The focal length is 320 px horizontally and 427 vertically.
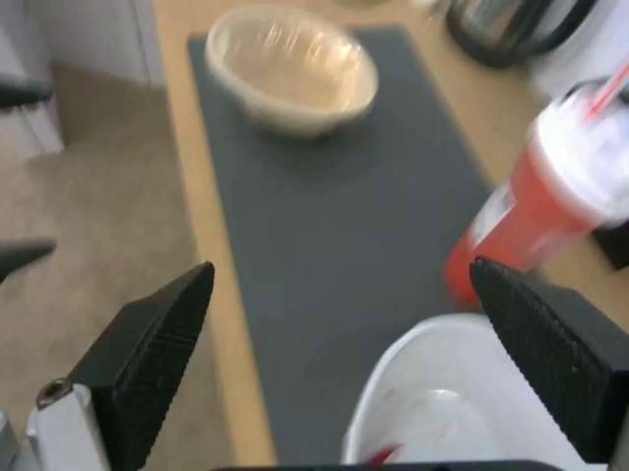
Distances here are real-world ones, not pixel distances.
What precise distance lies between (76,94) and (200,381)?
1050mm

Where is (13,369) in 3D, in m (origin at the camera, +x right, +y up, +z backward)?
(-0.887, -0.292, -0.925)

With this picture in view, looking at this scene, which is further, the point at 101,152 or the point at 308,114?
the point at 101,152

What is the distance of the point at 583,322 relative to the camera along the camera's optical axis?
8.2 centimetres

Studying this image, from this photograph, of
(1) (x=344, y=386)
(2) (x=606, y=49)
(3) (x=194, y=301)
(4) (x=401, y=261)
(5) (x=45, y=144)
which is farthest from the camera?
(5) (x=45, y=144)

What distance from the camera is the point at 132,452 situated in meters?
0.075

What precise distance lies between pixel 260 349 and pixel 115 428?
25.1 cm

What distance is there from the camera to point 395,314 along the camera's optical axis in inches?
14.28

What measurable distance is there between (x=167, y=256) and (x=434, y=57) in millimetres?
982

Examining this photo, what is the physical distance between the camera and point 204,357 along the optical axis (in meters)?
1.041

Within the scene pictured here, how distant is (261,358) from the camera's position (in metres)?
0.313

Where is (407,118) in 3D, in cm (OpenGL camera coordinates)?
(14.4, 14.1, -50.3)

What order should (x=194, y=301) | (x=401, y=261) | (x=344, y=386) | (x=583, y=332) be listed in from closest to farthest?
1. (x=583, y=332)
2. (x=194, y=301)
3. (x=344, y=386)
4. (x=401, y=261)

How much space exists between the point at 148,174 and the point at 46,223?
349mm

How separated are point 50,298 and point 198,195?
0.981 m

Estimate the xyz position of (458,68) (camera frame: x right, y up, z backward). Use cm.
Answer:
(26.9, 23.9, -59.6)

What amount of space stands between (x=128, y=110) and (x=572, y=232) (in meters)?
1.516

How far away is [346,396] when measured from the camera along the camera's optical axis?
316 millimetres

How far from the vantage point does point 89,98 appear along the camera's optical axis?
4.293 feet

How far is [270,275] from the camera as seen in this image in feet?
1.143

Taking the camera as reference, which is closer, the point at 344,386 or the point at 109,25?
the point at 344,386

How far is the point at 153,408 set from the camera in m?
0.083

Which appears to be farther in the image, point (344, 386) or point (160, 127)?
point (160, 127)
